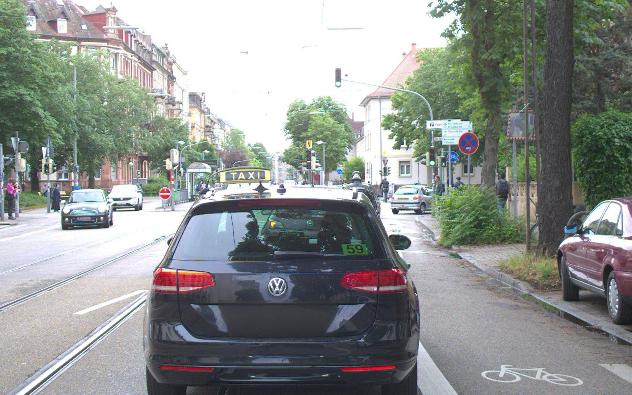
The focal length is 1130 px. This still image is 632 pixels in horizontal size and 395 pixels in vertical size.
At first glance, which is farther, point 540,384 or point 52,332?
point 52,332

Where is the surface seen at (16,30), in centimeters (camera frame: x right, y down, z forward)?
(-1818, -990, 6892)

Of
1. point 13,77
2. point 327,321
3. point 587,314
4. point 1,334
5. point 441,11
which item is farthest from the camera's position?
point 13,77

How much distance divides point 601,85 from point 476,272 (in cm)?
1502

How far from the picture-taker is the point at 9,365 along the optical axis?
923cm

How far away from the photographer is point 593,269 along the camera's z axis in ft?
45.9

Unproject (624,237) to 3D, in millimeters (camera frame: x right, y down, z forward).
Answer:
(3400, 479, 12354)

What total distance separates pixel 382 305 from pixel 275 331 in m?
0.63

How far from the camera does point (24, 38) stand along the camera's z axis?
227 feet

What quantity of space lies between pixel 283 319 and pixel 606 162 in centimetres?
2446

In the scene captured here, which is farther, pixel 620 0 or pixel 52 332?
pixel 620 0

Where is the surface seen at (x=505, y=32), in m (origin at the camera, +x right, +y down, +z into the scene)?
(4.44, -3.72, 26.16)

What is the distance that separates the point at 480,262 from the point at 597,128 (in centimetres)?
913

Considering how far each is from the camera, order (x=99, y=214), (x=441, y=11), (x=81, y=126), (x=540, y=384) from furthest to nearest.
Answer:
(x=81, y=126), (x=99, y=214), (x=441, y=11), (x=540, y=384)

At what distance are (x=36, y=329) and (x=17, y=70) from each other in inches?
2361

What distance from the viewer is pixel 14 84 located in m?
71.1

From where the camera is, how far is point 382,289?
257 inches

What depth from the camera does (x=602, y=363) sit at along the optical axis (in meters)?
10.0

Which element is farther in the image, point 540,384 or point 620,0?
point 620,0

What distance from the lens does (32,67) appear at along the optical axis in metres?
69.9

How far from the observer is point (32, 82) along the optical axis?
228 ft

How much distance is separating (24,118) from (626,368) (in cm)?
6425

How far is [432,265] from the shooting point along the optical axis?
2127 cm
